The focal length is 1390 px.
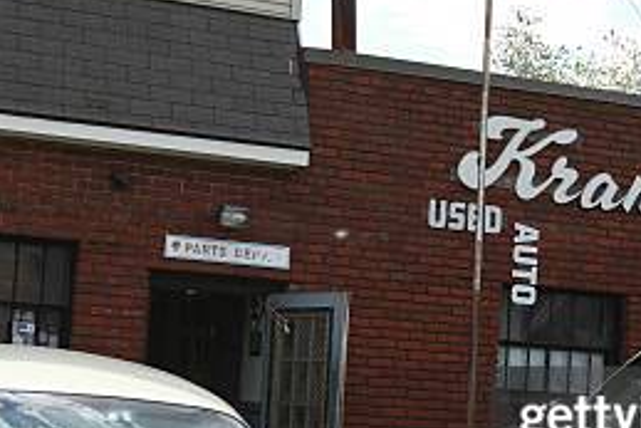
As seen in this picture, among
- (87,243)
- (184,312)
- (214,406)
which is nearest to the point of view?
(214,406)

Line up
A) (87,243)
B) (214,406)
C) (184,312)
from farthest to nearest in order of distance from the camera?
(184,312) → (87,243) → (214,406)

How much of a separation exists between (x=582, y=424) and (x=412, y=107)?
398cm

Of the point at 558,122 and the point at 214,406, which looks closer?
the point at 214,406

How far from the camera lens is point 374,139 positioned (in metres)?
11.5

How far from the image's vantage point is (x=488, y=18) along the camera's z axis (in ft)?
37.3

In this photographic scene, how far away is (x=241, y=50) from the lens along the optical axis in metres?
11.4

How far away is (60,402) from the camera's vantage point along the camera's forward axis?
19.2ft

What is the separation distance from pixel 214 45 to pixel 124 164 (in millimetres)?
1298

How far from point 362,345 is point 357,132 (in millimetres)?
1745

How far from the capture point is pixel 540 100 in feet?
39.6

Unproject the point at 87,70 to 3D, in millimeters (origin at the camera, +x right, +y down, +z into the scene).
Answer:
(-1768, -1089, 10702)

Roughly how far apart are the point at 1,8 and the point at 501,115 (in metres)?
4.20

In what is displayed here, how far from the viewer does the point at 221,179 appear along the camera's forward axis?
10988 mm

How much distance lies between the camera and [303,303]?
10.4 metres

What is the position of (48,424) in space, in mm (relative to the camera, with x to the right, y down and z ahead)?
(-1112, 860, 5693)

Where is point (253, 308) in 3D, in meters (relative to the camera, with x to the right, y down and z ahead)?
(-0.56, 0.79, 11.70)

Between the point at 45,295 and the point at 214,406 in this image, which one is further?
the point at 45,295

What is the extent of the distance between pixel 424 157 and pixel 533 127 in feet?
3.39

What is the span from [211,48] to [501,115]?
8.35ft

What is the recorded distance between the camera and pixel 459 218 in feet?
38.4

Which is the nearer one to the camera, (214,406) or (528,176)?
(214,406)

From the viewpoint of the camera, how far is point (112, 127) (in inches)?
413
